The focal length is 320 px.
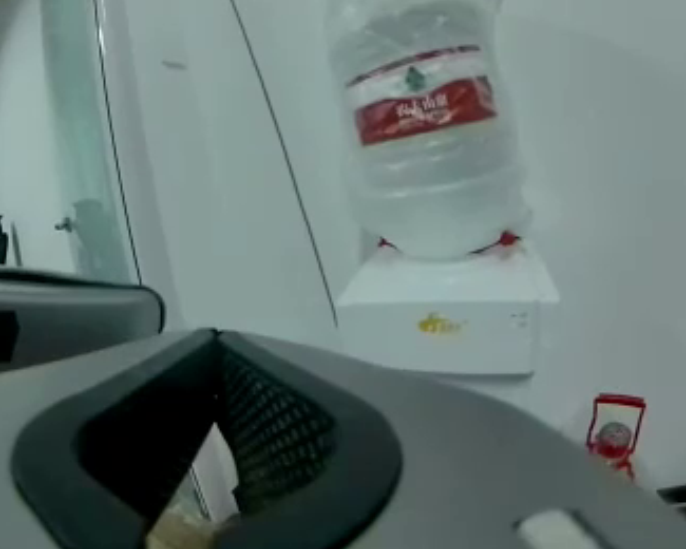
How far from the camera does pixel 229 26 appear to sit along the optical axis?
2.040 ft

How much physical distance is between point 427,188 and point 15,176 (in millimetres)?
2581

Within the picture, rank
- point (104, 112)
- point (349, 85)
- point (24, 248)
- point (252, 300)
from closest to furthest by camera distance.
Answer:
1. point (349, 85)
2. point (104, 112)
3. point (252, 300)
4. point (24, 248)

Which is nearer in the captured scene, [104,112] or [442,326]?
[442,326]

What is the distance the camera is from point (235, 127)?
72.7 cm

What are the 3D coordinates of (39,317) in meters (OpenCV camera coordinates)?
(-0.095, 0.022, 0.076)

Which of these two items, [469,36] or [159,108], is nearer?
[469,36]

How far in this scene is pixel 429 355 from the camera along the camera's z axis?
1.534 ft

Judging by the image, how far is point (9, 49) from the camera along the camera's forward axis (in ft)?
3.437

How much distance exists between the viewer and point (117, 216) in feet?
1.962

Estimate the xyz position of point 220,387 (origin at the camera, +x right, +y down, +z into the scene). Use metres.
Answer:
(-0.039, 0.040, 0.106)

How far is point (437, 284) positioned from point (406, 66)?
0.947 feet

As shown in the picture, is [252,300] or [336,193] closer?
[336,193]

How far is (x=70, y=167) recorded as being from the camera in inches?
31.48

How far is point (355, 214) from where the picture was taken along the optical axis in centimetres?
54.7

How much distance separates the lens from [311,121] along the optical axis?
0.663 meters

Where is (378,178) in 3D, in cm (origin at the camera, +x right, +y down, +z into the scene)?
(5.5, -13.2, 45.7)

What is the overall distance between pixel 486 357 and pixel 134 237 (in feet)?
2.269

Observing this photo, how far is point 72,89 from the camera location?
24.22 inches

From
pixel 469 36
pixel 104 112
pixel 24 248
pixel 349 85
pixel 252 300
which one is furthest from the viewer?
pixel 24 248

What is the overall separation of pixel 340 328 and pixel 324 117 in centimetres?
44.1

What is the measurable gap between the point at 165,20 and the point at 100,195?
0.551 m

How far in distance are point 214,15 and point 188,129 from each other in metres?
0.336
